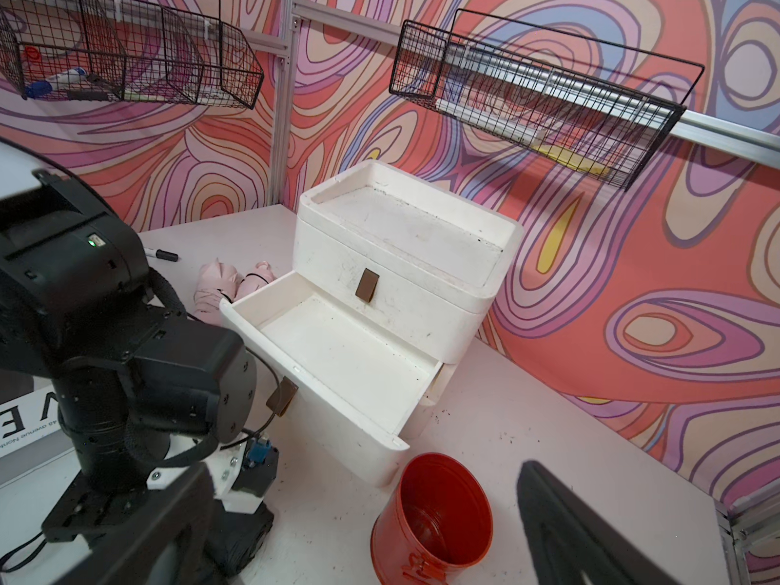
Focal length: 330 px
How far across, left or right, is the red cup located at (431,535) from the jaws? For the red cup located at (431,535): 73 millimetres right.
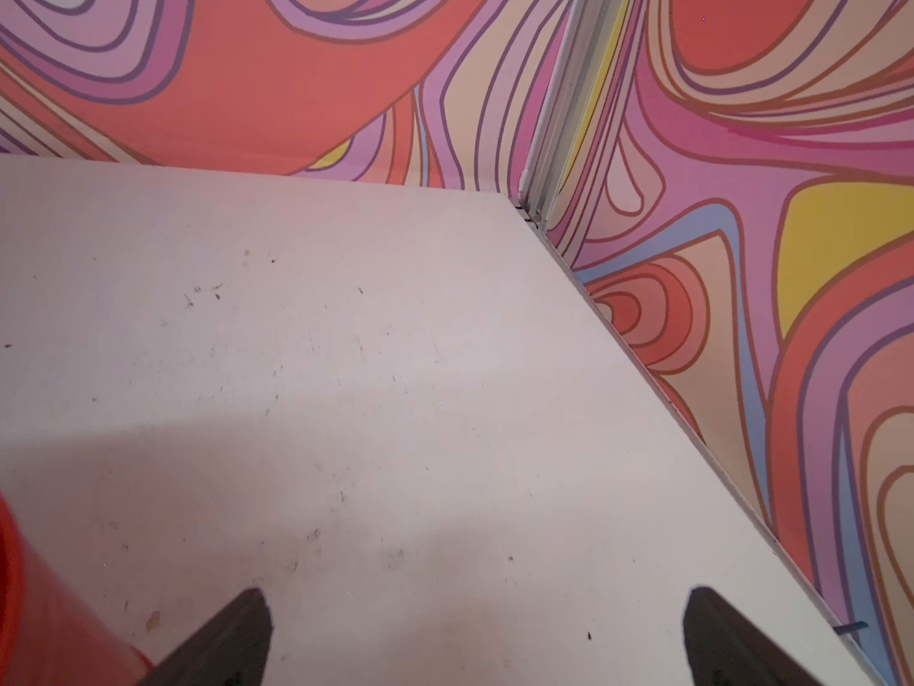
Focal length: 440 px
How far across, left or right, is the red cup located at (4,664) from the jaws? For the red cup located at (4,664): 75 millimetres left.
